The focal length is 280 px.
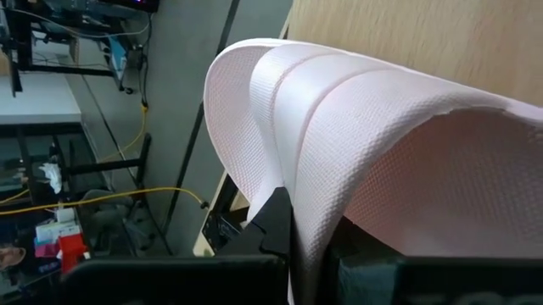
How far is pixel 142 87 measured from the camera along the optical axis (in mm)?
2935

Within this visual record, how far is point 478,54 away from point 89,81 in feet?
15.91

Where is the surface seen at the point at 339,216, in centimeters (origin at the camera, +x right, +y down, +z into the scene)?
(1.7, 1.6, 7.0)

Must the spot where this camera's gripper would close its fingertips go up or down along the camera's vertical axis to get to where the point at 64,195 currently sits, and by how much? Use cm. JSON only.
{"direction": "down", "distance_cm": 31.1}

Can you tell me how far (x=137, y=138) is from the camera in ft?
10.39

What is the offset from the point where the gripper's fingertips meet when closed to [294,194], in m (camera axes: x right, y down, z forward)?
(-0.003, -0.006, -0.020)

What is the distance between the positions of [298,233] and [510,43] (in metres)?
0.23

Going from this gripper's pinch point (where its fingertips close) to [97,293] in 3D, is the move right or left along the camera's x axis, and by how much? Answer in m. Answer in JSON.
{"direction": "left", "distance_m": 0.033}

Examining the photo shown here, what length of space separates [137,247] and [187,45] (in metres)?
2.15

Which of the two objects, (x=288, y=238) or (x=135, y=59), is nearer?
(x=288, y=238)

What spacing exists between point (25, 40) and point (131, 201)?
193.2cm

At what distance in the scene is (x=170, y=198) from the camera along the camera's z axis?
2.81 meters

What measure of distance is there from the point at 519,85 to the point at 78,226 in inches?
97.06

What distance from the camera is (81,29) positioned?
9.509 ft

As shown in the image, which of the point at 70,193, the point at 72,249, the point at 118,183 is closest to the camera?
the point at 72,249

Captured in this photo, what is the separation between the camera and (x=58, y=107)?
424.8 cm

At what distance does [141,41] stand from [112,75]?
689 millimetres

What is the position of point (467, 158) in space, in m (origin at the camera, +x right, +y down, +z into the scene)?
(0.083, 0.002, 0.116)

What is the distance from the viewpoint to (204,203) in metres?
2.34

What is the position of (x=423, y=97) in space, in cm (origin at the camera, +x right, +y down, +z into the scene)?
(3.8, -1.4, 6.9)

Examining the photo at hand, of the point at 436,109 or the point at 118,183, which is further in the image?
the point at 118,183

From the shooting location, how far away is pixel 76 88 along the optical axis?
4.40m

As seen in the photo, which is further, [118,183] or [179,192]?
[118,183]

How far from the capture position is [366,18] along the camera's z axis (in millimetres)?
272

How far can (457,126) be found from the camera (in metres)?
0.11

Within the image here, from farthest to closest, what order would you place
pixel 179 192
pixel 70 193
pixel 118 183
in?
pixel 118 183 → pixel 179 192 → pixel 70 193

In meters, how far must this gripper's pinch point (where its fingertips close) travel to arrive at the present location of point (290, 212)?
0.03
